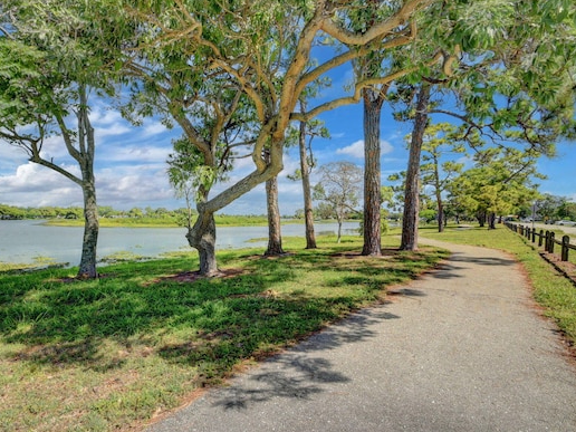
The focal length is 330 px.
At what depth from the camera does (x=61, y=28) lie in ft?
15.3

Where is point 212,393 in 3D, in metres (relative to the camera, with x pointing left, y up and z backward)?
(0.66, -1.54, -2.89)

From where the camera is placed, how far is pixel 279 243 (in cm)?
1285

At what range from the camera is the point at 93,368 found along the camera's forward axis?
3.36 metres

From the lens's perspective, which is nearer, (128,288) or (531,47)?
(531,47)

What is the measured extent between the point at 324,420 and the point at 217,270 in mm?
6324

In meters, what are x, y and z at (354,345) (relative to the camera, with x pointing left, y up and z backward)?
(-0.77, -1.52, -3.96)

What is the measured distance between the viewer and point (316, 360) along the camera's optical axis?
3559 mm

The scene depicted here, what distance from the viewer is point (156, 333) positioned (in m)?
4.34

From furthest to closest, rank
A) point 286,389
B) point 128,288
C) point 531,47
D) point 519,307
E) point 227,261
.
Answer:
point 227,261
point 128,288
point 519,307
point 531,47
point 286,389

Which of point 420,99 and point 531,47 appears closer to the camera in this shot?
point 531,47

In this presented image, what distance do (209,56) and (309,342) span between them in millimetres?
4576

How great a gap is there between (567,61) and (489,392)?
3142mm

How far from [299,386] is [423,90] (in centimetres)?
1137

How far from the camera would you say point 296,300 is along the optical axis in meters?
5.81

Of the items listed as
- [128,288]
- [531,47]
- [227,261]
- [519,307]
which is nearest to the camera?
[531,47]

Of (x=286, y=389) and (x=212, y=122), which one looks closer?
(x=286, y=389)

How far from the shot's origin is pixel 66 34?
4899mm

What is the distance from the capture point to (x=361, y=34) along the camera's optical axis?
472 cm

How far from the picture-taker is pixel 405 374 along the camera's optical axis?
3.24 meters

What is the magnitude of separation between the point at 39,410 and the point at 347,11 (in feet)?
20.2

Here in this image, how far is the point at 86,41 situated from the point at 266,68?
289 centimetres

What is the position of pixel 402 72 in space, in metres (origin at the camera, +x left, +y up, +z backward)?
(-1.69, 2.13, -5.01)
